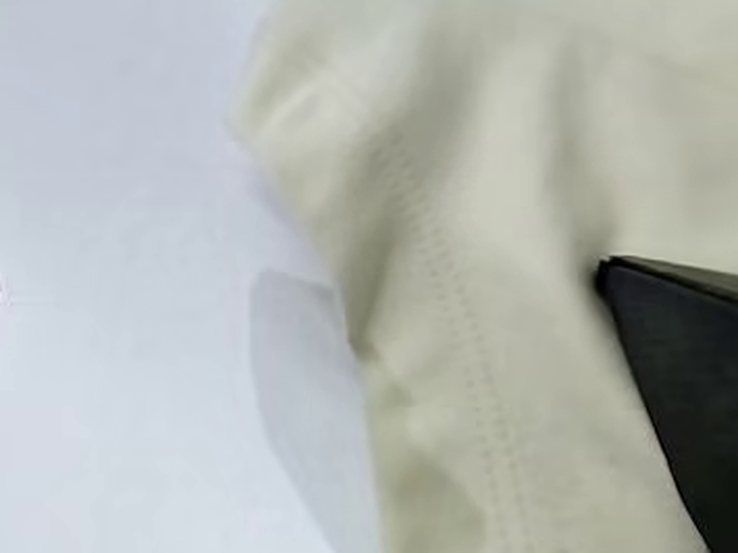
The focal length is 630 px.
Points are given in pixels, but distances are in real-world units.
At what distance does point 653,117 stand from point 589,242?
23 millimetres

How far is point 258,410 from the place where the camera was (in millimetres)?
126

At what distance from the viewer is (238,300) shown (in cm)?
13.6

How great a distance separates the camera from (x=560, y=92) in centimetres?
10.5

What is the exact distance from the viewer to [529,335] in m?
0.095

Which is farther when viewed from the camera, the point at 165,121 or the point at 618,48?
the point at 165,121

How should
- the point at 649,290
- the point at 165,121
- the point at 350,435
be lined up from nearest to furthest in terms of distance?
the point at 649,290 → the point at 350,435 → the point at 165,121

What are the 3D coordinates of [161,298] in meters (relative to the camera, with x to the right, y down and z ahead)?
(-0.048, 0.005, 0.144)

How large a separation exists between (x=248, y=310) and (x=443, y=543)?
0.210 feet

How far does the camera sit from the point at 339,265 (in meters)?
0.104

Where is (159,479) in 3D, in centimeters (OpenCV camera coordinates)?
(-4.4, 4.2, 13.1)

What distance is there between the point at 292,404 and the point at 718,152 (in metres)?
0.085

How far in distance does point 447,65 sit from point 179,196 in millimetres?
76

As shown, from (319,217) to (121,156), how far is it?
8.5 cm

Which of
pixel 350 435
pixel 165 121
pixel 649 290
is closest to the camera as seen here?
pixel 649 290

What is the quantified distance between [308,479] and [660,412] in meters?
0.063

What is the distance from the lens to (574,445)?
0.091 m

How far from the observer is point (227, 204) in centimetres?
14.5

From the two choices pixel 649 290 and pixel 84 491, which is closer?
pixel 649 290

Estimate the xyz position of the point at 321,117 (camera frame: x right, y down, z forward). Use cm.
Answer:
(-0.8, -2.8, 11.0)

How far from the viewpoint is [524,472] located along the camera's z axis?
3.61 inches

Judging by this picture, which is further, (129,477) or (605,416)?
(129,477)

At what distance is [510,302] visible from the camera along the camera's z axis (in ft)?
0.319
